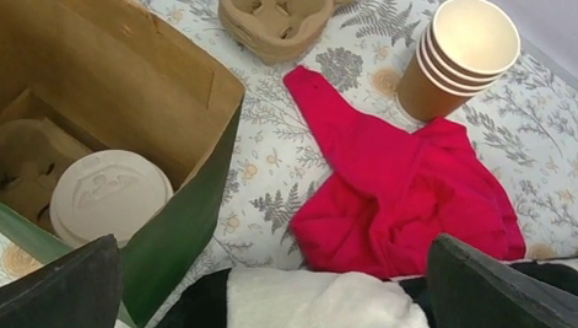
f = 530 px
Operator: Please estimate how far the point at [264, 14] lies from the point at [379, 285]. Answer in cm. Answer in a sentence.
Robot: The Euclidean distance from the point at [264, 14] to the point at [379, 285] measures 33.2 cm.
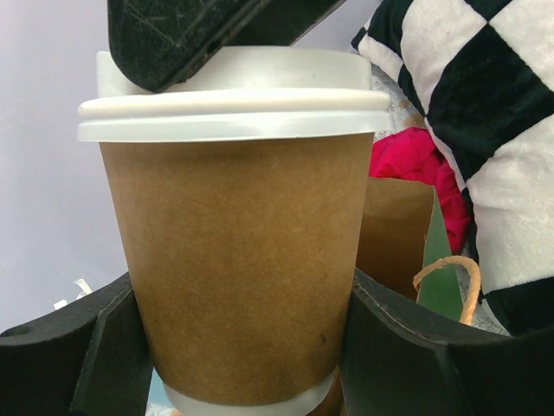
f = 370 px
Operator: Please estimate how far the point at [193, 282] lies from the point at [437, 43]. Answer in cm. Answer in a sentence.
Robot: The Euclidean distance from the point at [193, 282] to the point at [437, 43] measures 54.8 cm.
